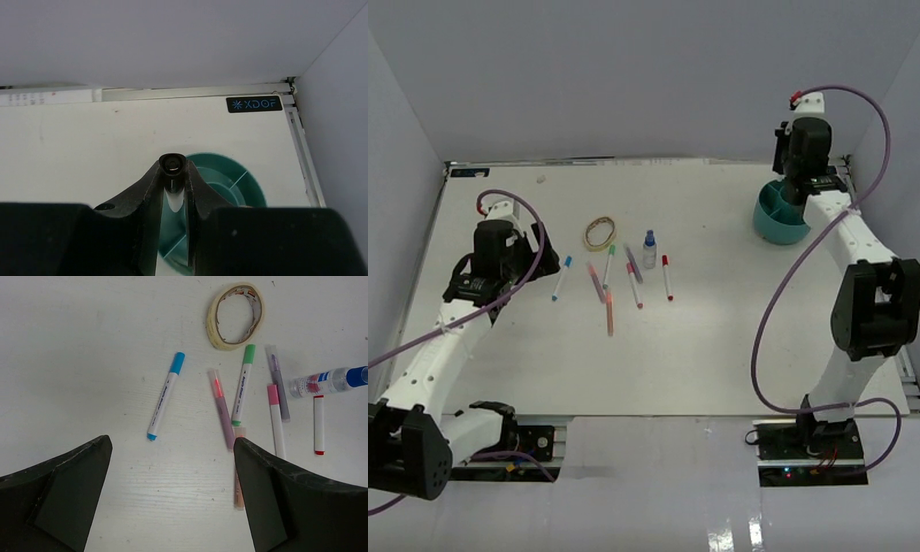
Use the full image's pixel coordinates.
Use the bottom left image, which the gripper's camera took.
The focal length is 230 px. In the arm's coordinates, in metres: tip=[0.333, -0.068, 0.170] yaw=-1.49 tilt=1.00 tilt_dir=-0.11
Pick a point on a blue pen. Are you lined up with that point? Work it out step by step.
Blue pen: at (165, 395)
Where the gripper would land if lowered vertically: (142, 437)
Gap right in the image ≈ 0.029 m
Gap up in the image ≈ 0.055 m
Image right, in the arm's axes = (cos(yaw), sin(yaw)) = (cos(-1.49), sin(-1.49)) = (0.081, -0.997)
Image up, in the arm's axes = (-sin(yaw), cos(yaw)) = (0.997, 0.081)
Move = gap right * image right + gap up * image up = 0.029 * (0.081, -0.997) + 0.055 * (0.997, 0.081) = (0.057, -0.024) m
Target = tip + move = (0.333, -0.068) + (0.057, -0.024) = (0.390, -0.092) m
Distance to move = sqrt(0.057^2 + (-0.024)^2) = 0.062 m
Lined up (within 0.02 m)? 0.062 >= 0.02, so no
